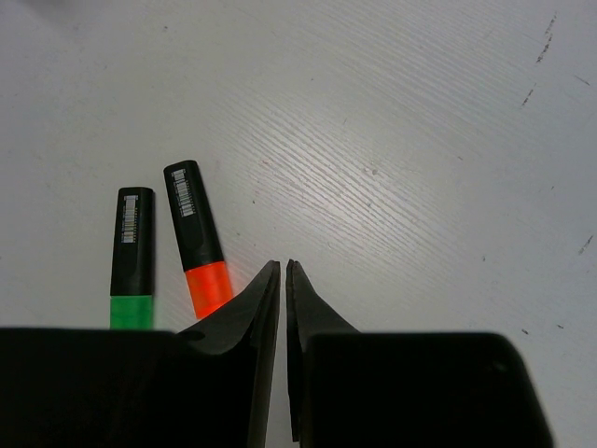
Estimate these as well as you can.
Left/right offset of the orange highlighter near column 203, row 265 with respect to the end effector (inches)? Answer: 2.1 in left
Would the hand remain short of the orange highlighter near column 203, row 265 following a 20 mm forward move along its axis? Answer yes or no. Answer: yes
